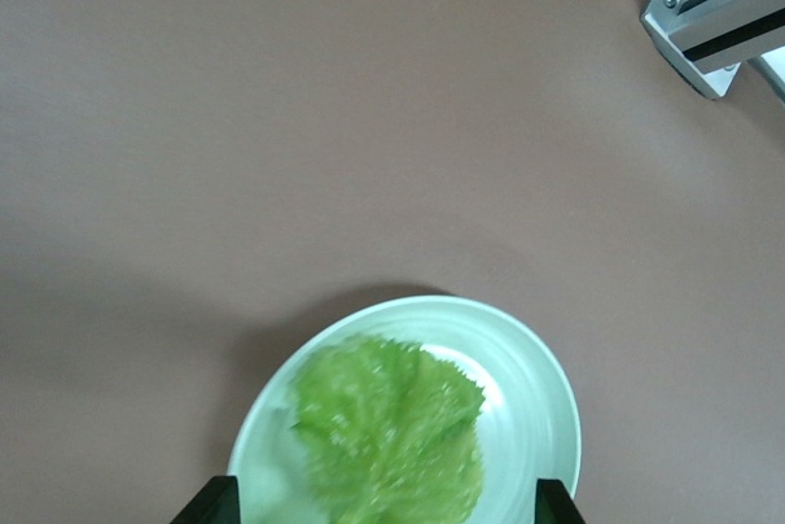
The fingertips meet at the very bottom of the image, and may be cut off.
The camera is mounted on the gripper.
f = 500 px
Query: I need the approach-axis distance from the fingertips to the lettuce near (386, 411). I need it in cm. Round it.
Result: 10 cm in the pointing direction.
